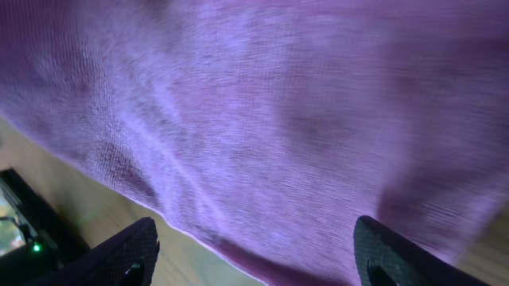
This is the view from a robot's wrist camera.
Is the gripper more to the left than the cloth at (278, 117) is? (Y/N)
Y
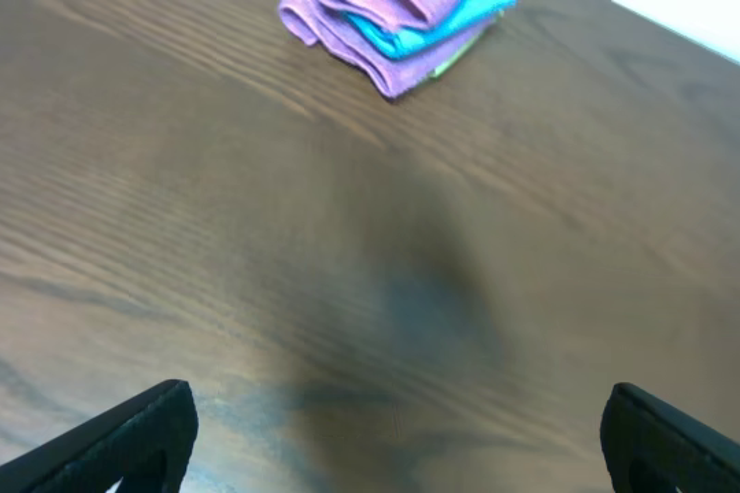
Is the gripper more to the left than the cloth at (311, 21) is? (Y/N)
N
